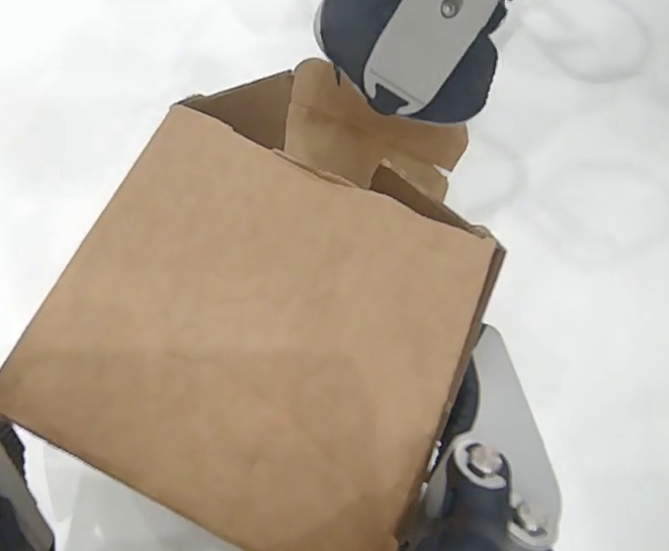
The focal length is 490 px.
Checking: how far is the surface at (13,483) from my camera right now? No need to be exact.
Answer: 7 cm
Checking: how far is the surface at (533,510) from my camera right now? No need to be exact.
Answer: 9 cm
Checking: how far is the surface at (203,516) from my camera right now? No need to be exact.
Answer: 8 cm
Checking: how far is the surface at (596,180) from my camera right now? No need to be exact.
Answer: 24 cm
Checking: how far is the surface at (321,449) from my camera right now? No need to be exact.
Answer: 9 cm
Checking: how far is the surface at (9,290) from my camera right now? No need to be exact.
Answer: 16 cm
